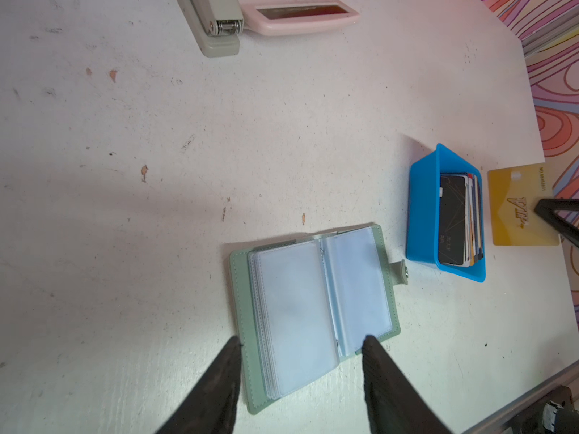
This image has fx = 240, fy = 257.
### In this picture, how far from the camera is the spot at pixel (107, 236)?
15.2 centimeters

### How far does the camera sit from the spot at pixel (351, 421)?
20.6 centimeters

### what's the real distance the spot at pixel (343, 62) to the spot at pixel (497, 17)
57.2 centimeters

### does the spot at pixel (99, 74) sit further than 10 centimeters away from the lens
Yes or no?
yes

